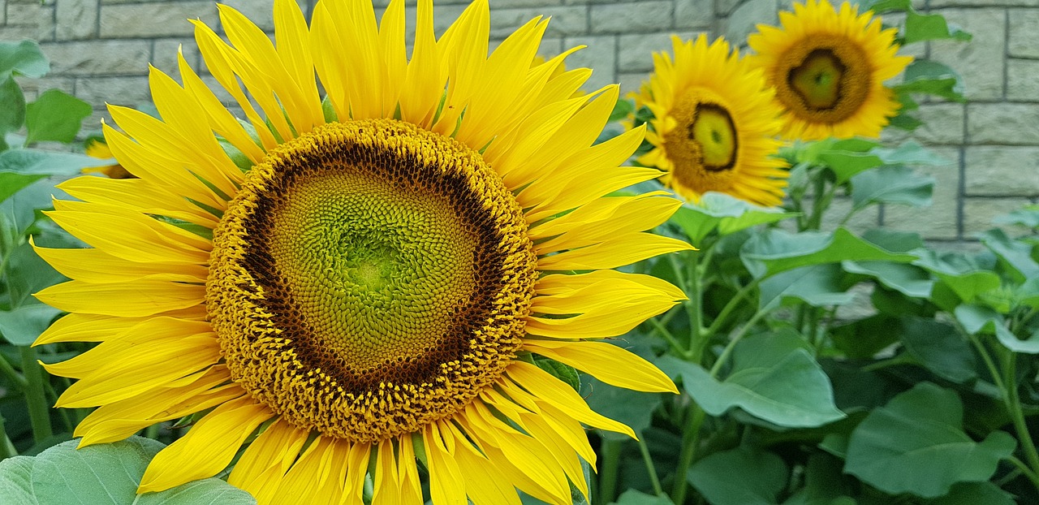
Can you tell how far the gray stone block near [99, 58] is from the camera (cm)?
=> 317.6
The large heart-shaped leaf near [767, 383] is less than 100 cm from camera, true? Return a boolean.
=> true
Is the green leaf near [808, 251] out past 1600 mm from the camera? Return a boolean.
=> false
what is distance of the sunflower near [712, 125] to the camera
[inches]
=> 44.2
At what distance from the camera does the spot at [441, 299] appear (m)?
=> 0.599
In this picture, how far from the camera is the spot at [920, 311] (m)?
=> 1.110
